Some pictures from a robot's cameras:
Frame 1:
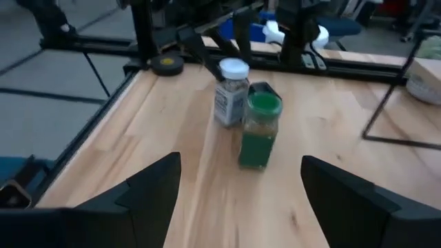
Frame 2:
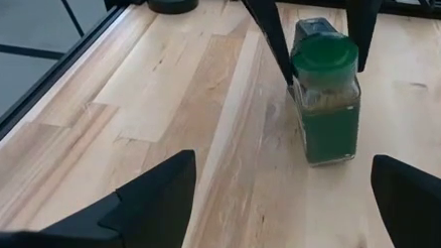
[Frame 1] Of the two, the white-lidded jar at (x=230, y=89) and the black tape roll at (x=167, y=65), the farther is the black tape roll.
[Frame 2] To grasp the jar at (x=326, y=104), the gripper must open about 0.05 metres.
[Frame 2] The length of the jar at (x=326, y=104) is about 0.12 metres.
